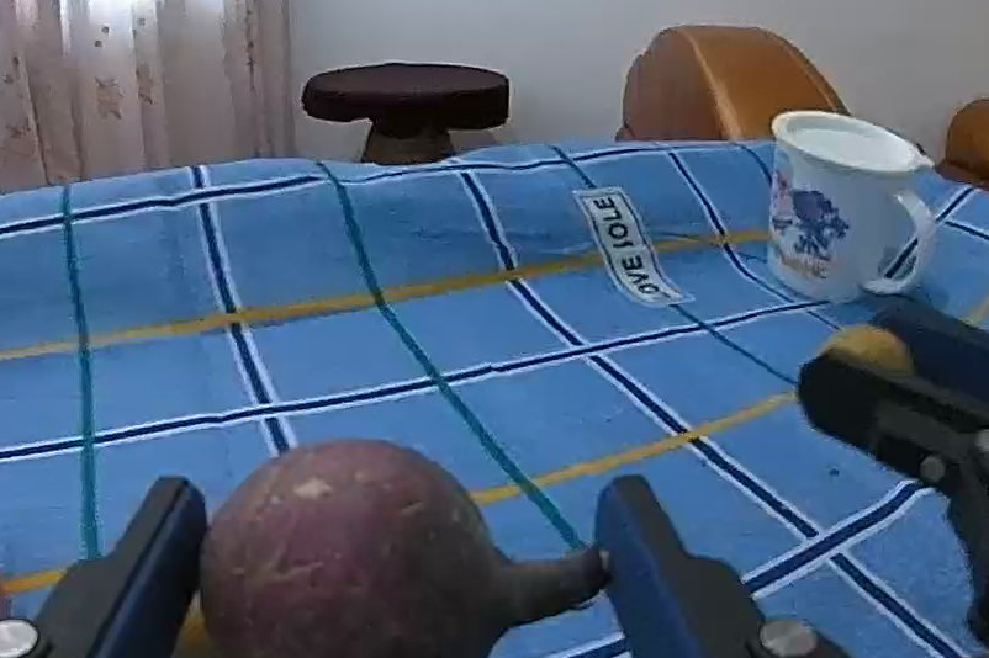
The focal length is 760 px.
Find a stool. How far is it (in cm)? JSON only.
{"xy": [411, 102], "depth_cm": 202.8}
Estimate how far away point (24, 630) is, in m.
0.072
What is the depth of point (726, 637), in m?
0.075
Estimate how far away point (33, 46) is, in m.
1.314
